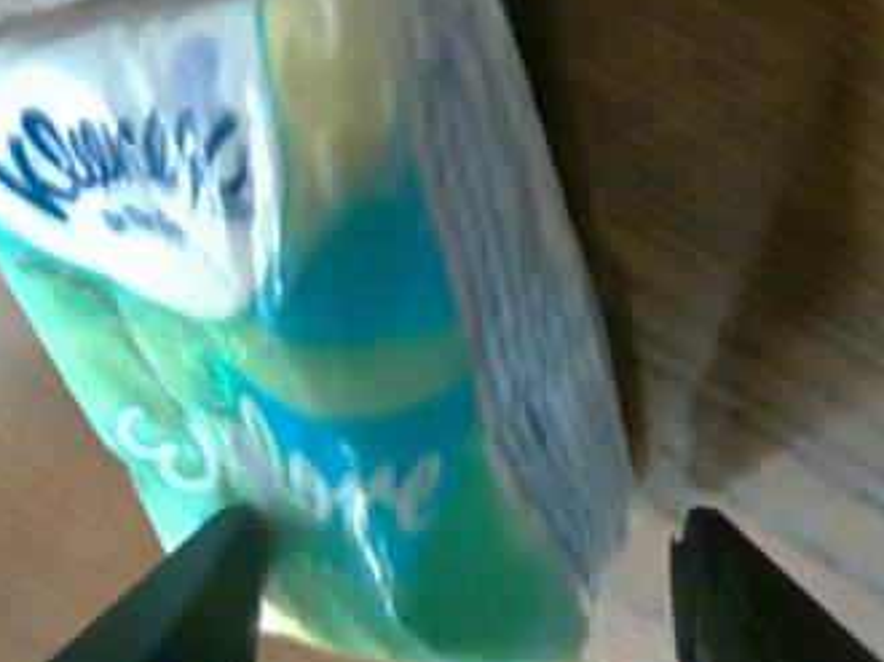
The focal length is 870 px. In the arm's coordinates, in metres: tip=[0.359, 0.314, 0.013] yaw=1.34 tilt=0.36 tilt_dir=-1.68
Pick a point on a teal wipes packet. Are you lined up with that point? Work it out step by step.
Teal wipes packet: pixel (237, 151)
Spot straight below the gripper: (451, 557)
Gap right in the image: about -0.013 m
Gap up in the image: about 0.049 m
Image right, in the arm's axes = (cos(yaw), sin(yaw)) = (cos(1.34), sin(1.34)) = (0.229, 0.973)
Image up, in the arm's axes = (-sin(yaw), cos(yaw)) = (-0.973, 0.229)
Move = gap right * image right + gap up * image up = -0.013 * (0.229, 0.973) + 0.049 * (-0.973, 0.229) = (-0.051, -0.001) m
Target = tip + move = (0.359, 0.314) + (-0.051, -0.001) = (0.308, 0.313) m
Length of the move = sqrt((-0.051)^2 + (-0.001)^2) = 0.051 m
Lined up (within 0.02 m)? 0.051 >= 0.02, so no
